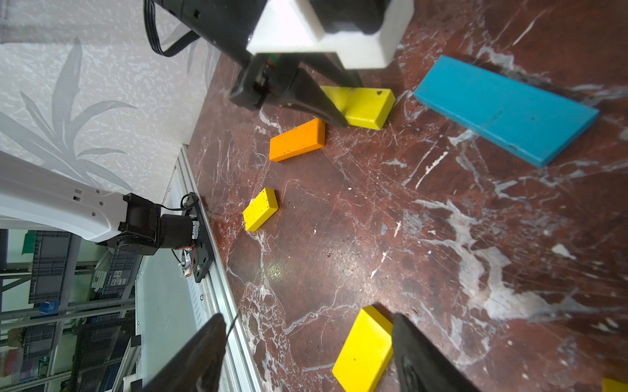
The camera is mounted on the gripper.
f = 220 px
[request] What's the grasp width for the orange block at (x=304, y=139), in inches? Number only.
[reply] 1.3
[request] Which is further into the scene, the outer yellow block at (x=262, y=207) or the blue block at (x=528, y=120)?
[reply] outer yellow block
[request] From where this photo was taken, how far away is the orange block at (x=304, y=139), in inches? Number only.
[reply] 10.0
